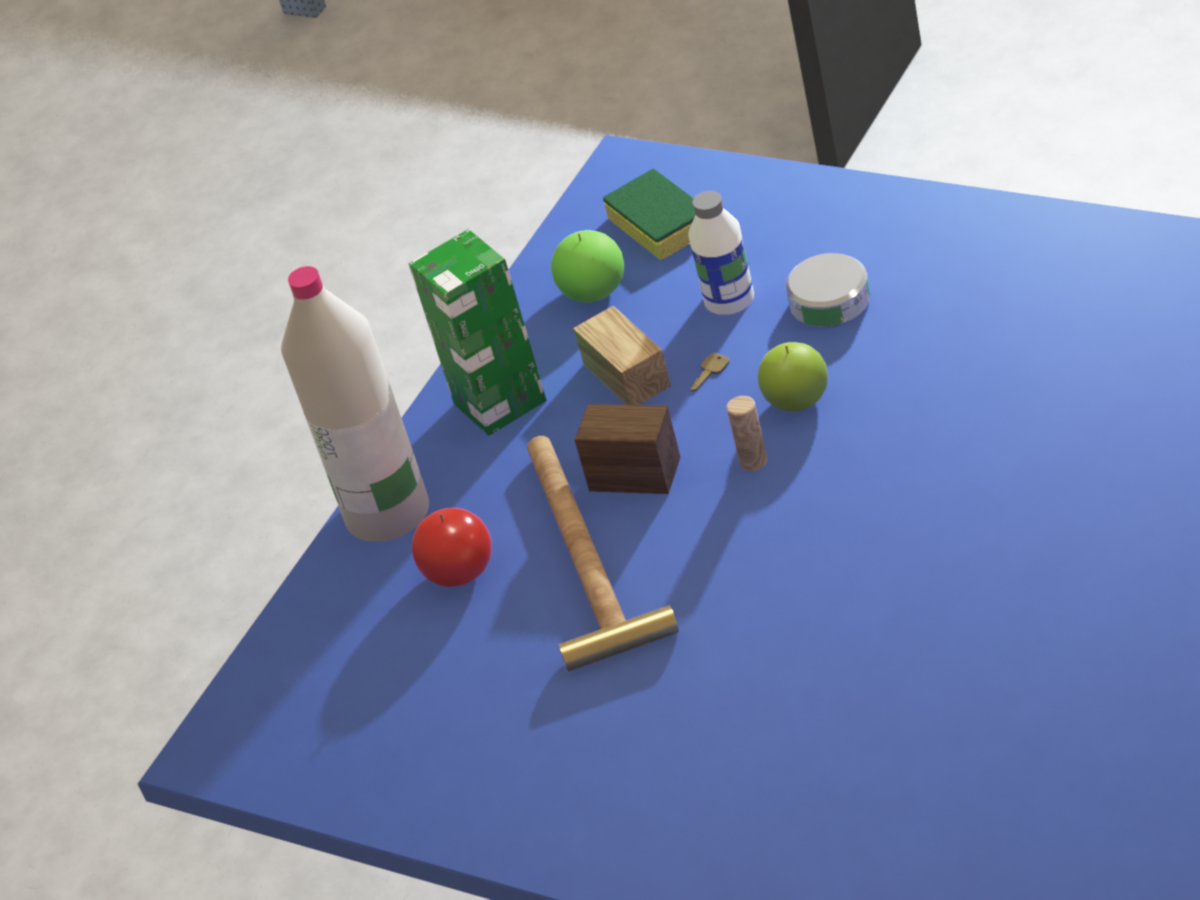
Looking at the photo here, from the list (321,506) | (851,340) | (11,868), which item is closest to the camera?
(851,340)

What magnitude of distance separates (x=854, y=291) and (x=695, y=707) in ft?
1.78

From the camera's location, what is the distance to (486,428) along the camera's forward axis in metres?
2.87

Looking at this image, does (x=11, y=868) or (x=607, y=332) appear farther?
(x=11, y=868)

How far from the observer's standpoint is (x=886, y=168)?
4295 mm

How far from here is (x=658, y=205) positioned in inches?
120.01

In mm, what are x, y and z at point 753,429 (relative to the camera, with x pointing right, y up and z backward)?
(149, 20, -2723)

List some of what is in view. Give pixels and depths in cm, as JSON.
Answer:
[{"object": "can", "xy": [827, 290], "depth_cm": 288.1}, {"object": "bottle", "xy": [351, 412], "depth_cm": 267.8}]

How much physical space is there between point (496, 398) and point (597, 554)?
0.803 ft

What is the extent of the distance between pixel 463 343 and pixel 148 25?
2425mm

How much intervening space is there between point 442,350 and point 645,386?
0.21 m

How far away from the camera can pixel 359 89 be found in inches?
186.73

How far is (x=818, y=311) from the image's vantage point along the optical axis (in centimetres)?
287.5

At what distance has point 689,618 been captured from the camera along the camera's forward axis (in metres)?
2.63

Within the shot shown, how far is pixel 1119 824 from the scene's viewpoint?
92.72 inches

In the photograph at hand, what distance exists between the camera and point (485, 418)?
9.384ft

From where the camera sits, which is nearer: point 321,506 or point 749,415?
point 749,415

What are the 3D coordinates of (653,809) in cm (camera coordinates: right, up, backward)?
(4.7, -31.7, -247.0)
